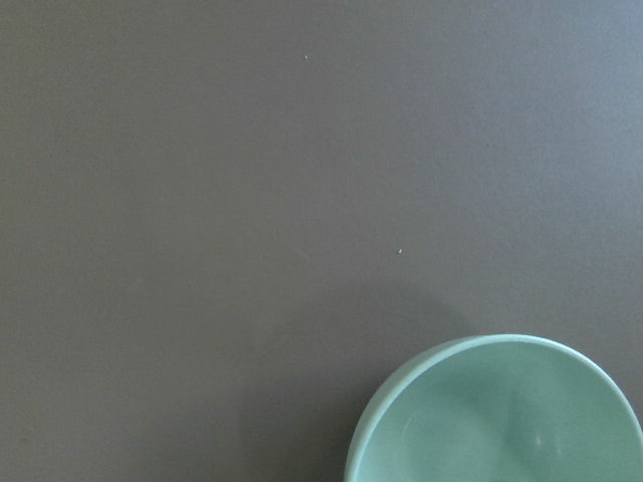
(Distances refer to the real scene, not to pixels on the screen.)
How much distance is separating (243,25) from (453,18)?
0.363 ft

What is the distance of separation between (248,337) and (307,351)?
0.030 m

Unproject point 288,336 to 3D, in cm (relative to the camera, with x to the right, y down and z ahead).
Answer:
(-1.6, 4.6, 22.9)

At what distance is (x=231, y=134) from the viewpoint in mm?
227

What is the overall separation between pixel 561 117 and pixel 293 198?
0.509 feet

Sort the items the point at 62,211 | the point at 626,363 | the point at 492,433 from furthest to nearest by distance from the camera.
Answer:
1. the point at 626,363
2. the point at 492,433
3. the point at 62,211

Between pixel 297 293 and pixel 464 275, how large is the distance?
0.088 metres

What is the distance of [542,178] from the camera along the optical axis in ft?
0.834

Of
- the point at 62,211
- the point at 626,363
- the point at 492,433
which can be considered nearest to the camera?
the point at 62,211

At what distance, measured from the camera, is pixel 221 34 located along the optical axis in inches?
8.93

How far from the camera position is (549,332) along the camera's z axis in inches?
9.94

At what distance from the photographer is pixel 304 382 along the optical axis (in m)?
0.229

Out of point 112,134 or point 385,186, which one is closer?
point 112,134

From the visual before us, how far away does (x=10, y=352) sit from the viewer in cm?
20.6

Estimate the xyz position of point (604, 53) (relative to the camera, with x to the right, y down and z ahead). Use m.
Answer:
(0.160, -0.108, 0.263)

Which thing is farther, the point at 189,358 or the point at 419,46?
the point at 419,46

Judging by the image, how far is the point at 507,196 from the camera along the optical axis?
251mm

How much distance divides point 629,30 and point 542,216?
4.83 inches

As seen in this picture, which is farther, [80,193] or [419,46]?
[419,46]

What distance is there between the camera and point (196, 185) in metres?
0.223

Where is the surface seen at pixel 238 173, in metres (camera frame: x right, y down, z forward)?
(-0.040, -0.034, 0.227)

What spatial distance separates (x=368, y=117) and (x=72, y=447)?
0.209 metres

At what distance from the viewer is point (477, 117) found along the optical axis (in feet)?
0.817
